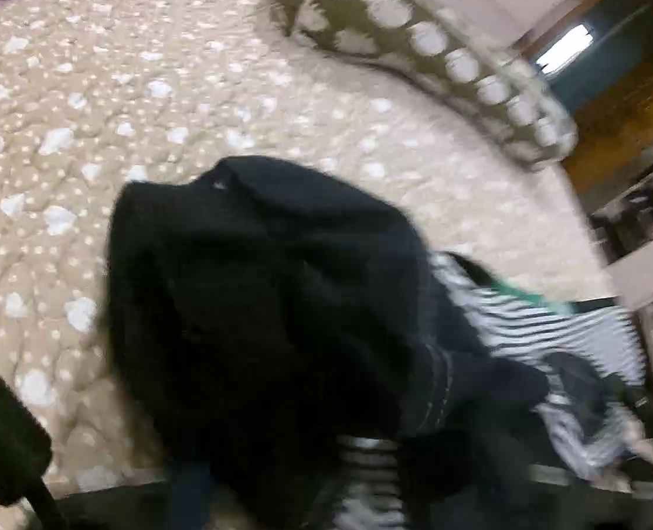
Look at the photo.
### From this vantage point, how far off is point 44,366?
10.2cm

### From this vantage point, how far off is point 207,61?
28.1cm

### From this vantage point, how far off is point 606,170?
189.3cm

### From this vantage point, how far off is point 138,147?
18.2cm

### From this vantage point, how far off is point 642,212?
150.3cm

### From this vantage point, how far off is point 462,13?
155.0cm

